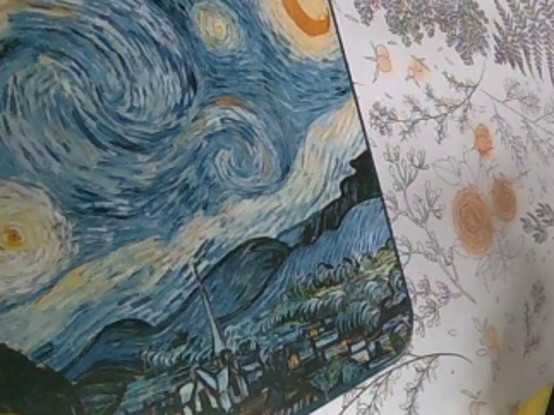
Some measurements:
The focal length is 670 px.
Give me the range from the camera to the point at (134, 47). Report lengths in cm. Format: JSON
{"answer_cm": 15.9}

Where along the depth axis is the point at (331, 367), counting from the camera? Report lengths in cm. Format: JSON
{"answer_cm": 18.1}

Which of the two, the point at (448, 54) or the painted box near (112, 179), is further from the camera? Format: JSON
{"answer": "point at (448, 54)"}

Work out how far the point at (283, 163) is from the camera's viewpoint. Report lengths in cm. Format: JSON
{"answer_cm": 18.3}

Which one is more distant from the lens: the point at (391, 66) or the point at (357, 151)? Format: JSON
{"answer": "point at (391, 66)"}

Check: the point at (481, 232) nearer than 60 cm to camera? Format: JSON
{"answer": true}

